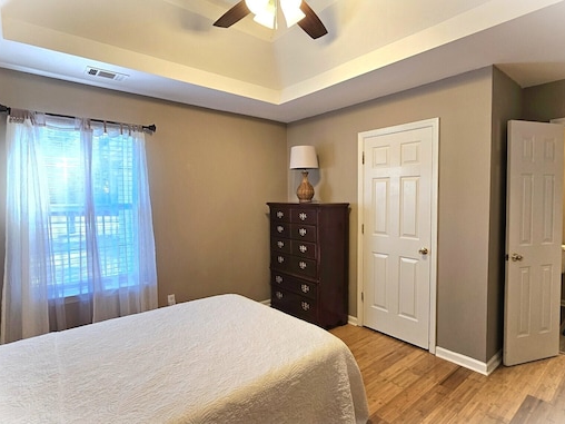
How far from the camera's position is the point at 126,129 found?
9.06 ft

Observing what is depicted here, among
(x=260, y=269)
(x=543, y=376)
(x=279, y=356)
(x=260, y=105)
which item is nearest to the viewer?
(x=279, y=356)

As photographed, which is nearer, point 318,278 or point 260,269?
point 318,278

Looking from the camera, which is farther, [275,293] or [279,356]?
[275,293]

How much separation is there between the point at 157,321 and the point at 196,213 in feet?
5.28

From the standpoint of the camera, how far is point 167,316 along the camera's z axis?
1.90m

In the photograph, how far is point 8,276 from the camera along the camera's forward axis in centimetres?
225

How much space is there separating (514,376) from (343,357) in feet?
5.58

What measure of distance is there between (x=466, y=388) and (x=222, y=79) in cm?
318

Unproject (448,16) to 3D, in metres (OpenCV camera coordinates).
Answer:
(1.06, -1.25, 1.95)

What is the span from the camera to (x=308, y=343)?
1.56 m

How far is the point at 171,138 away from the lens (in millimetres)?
3091

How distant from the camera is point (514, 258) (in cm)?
244

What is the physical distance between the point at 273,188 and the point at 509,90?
254cm

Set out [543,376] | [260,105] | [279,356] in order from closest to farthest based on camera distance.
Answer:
[279,356] < [543,376] < [260,105]

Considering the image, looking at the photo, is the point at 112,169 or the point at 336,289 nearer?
the point at 112,169

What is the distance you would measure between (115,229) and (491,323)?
3258 mm

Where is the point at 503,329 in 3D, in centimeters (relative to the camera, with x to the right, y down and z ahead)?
(181, 97, 252)

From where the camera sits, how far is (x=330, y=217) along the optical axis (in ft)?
10.3

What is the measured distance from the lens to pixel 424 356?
8.64 feet

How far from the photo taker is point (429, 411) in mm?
1959

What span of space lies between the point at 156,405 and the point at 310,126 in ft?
10.6

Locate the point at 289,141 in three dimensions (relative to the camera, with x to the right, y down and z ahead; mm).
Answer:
(92, -922, 4001)
